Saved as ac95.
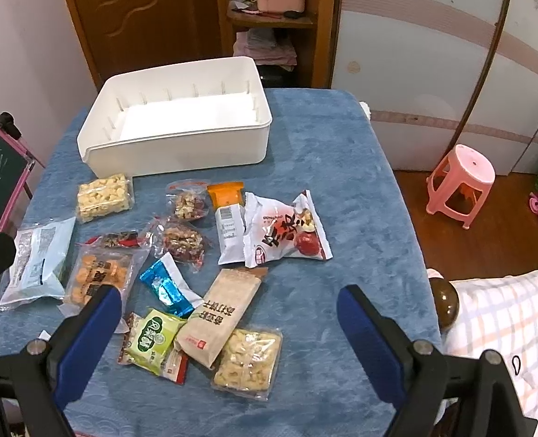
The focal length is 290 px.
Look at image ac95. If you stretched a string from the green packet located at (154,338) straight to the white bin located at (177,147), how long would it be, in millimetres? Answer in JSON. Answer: {"result_mm": 267}
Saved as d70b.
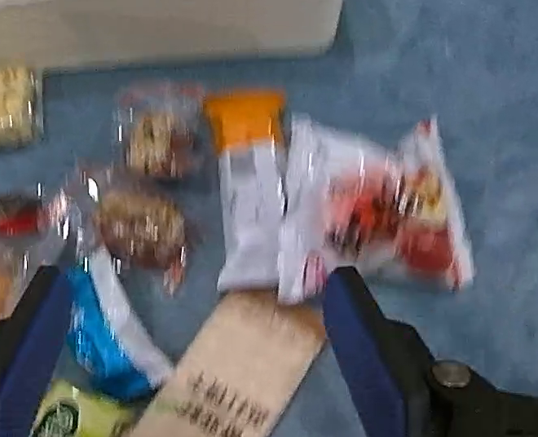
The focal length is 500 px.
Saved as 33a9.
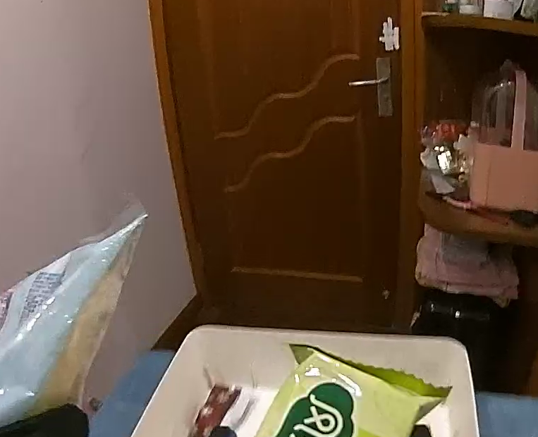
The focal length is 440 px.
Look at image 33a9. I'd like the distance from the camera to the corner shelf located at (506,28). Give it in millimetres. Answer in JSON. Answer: {"result_mm": 628}
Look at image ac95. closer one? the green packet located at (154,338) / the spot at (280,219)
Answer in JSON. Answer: {"result": "green packet located at (154,338)"}
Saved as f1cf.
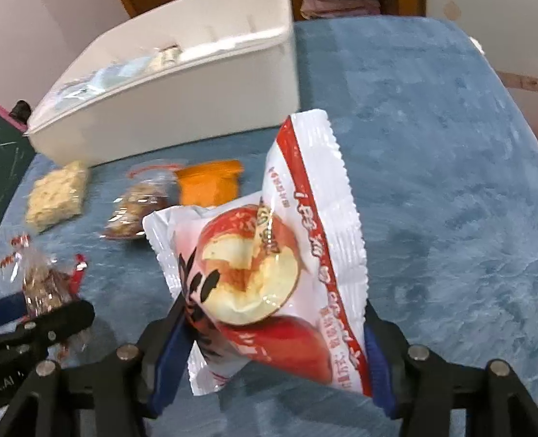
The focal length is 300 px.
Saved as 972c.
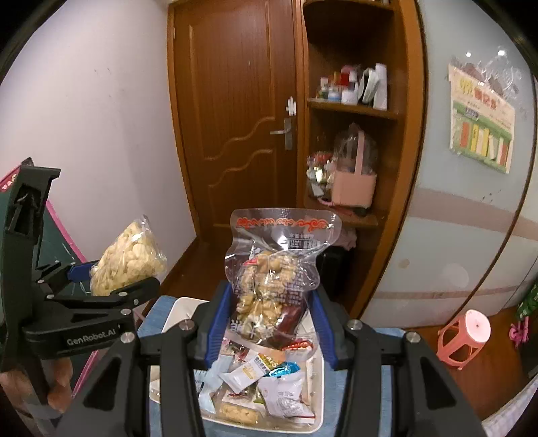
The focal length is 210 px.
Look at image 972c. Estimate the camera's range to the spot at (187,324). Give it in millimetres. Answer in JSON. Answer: {"result_mm": 77}
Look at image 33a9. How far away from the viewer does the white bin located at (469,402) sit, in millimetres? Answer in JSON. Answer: {"result_mm": 339}
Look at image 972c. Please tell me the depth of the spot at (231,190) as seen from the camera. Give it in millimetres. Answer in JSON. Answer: {"result_mm": 1439}
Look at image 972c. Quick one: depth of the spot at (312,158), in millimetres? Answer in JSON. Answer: {"result_mm": 1075}
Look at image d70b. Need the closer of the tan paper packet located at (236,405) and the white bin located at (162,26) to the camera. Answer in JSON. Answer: {"result": "tan paper packet"}
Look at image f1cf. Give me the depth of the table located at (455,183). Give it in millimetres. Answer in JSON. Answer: {"result_mm": 179}
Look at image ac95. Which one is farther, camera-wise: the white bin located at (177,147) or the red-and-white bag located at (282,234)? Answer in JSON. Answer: {"result": "white bin"}
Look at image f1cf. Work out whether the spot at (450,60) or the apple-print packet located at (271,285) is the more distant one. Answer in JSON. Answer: {"result": "spot at (450,60)"}
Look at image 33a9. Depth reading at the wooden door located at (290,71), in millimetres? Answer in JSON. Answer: {"result_mm": 1382}
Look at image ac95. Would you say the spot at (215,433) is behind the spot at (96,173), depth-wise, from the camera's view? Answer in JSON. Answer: {"result": false}
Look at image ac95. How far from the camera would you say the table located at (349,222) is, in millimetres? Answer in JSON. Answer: {"result_mm": 404}
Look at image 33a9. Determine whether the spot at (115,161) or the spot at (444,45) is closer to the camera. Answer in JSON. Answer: {"result": "spot at (444,45)"}
